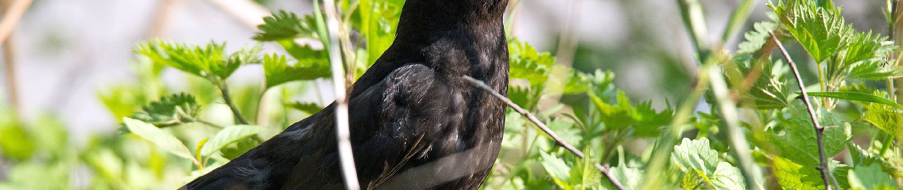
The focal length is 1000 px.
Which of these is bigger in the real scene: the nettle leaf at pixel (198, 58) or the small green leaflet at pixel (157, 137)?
the nettle leaf

